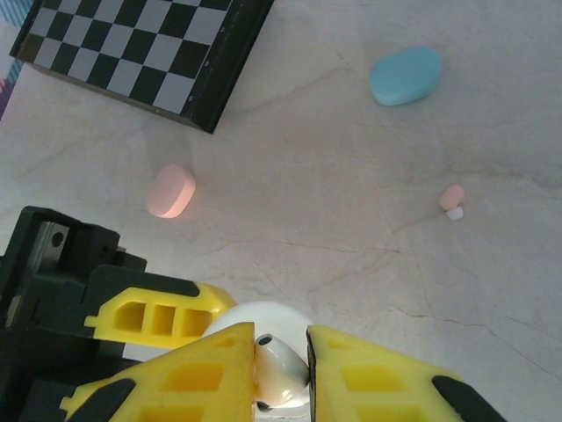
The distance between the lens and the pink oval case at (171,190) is 14 in.
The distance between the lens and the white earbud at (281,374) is 3 in.
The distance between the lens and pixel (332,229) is 13 in.
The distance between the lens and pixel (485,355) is 10 in.
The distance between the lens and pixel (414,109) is 12 in.
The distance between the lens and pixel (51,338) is 5 in.
